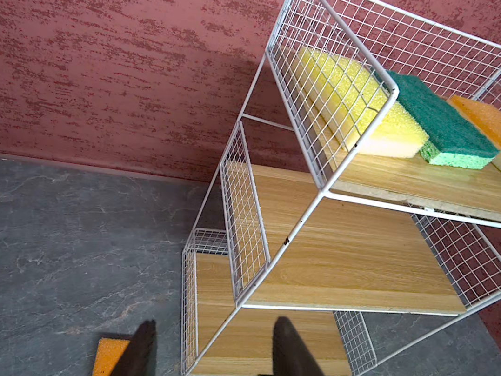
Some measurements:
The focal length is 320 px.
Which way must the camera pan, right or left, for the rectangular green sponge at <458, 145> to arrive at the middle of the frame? Right.
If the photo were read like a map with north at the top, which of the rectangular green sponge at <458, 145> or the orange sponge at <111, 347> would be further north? The rectangular green sponge.
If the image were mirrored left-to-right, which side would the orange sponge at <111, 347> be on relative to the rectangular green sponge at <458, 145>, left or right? Right.
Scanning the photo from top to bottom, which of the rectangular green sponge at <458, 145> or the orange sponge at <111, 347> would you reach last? The orange sponge.
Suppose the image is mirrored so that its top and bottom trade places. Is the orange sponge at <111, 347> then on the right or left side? Left.
